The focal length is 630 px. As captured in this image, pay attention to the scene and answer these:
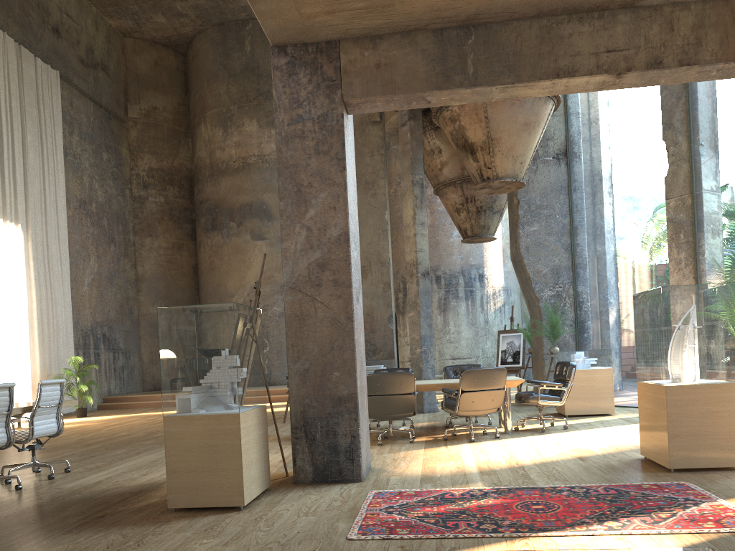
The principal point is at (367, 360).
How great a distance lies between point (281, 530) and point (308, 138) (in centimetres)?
336

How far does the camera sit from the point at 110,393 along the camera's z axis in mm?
17977

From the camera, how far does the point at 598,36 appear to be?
5.23 metres

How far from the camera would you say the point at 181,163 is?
20.9 m

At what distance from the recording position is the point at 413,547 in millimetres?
3576

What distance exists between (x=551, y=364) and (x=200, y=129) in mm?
14543

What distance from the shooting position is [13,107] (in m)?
14.1

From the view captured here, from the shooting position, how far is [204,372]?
1895 inches

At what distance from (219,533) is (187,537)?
197 mm

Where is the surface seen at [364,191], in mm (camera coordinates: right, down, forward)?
(-64, -3330, 12437)

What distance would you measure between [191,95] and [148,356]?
28.3ft

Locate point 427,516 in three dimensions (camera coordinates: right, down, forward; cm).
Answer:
(40, 104, 418)

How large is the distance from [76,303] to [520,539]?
15.6 meters

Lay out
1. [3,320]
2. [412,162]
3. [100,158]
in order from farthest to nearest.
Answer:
1. [100,158]
2. [3,320]
3. [412,162]

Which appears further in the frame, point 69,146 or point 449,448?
point 69,146

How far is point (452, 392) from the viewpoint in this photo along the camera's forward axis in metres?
7.56

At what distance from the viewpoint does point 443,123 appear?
392 inches

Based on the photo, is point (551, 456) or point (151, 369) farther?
point (151, 369)

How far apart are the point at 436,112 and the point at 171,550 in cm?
832

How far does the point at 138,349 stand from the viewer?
19806 millimetres

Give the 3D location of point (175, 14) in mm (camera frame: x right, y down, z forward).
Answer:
(-5724, -10322, 18806)

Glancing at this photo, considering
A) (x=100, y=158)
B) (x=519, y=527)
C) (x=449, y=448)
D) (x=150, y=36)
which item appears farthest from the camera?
(x=150, y=36)

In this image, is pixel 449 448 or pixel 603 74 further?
pixel 449 448
